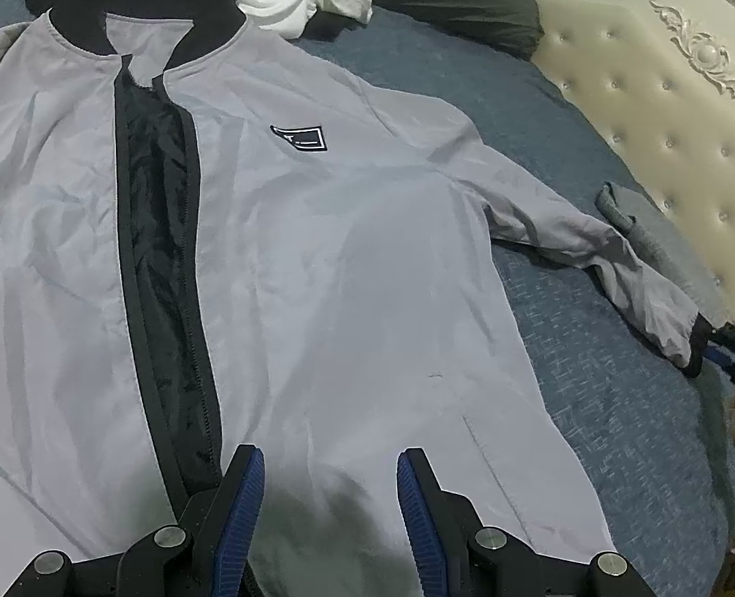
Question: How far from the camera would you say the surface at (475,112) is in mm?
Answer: 580 mm

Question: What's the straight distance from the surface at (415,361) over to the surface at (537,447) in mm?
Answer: 104 mm

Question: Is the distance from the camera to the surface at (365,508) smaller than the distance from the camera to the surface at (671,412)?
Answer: Yes

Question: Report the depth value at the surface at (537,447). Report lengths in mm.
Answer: 247 mm

